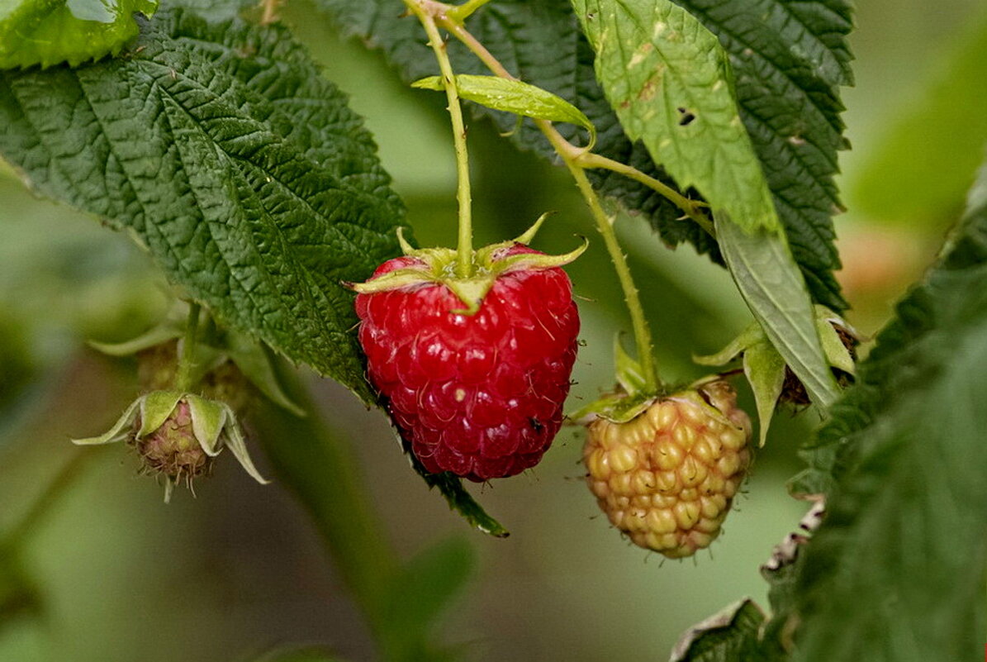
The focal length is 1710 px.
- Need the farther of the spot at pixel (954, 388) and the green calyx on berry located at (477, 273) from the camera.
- The green calyx on berry located at (477, 273)
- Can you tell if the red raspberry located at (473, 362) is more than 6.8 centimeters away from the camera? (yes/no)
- Yes
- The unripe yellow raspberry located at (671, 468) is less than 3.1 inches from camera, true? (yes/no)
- No
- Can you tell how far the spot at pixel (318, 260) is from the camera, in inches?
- 5.8 inches
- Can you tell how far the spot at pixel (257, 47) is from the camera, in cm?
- 15.6 centimeters
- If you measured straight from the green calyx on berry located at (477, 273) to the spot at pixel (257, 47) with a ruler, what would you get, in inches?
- 1.3 inches
